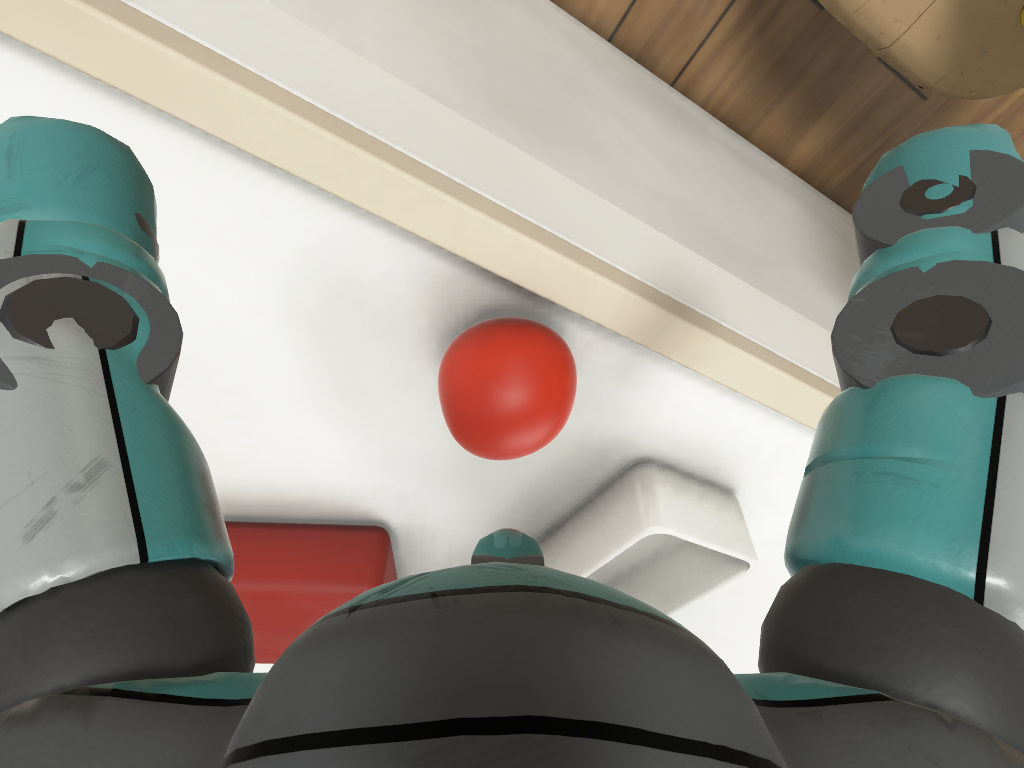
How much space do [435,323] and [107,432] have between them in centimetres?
19.7

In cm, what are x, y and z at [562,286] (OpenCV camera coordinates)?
(1.9, -3.8, 22.3)

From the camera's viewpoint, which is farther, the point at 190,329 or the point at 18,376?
the point at 190,329

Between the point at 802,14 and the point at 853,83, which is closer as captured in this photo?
the point at 802,14

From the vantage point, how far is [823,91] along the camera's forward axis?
105.1cm

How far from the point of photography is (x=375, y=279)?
238mm

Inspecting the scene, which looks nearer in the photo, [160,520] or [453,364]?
[160,520]

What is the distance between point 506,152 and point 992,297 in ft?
0.691

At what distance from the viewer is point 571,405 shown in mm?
234

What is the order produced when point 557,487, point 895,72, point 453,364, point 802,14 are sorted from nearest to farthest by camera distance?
point 453,364, point 557,487, point 802,14, point 895,72

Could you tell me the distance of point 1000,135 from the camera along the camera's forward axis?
0.086m

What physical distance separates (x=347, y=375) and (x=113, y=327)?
21.1 cm

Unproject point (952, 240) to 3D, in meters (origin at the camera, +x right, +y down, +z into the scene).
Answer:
(0.057, -0.019, 0.075)

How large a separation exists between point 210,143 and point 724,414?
0.254m

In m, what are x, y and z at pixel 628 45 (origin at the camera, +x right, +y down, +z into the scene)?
(0.201, -0.584, 0.998)

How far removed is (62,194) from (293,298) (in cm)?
17.0

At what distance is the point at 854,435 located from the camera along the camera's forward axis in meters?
0.065

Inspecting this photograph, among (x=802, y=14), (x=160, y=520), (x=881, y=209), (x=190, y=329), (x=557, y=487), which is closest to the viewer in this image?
(x=160, y=520)

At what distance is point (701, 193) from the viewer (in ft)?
2.198

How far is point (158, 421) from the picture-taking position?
0.216ft

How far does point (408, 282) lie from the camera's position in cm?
23.9

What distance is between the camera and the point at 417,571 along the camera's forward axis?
41.5 cm

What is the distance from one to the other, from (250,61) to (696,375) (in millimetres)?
219
